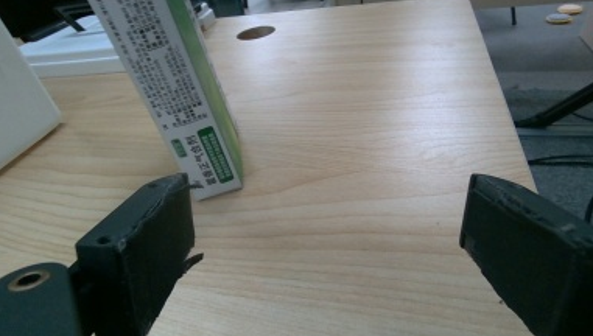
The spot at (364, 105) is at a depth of 24.8 centimeters.
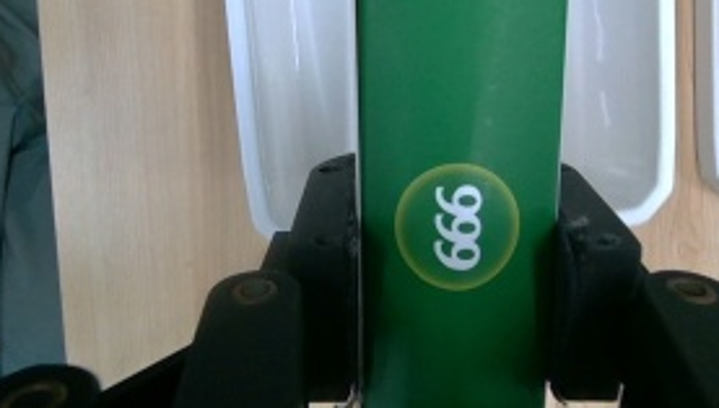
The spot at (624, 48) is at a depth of 24.9 centimeters.
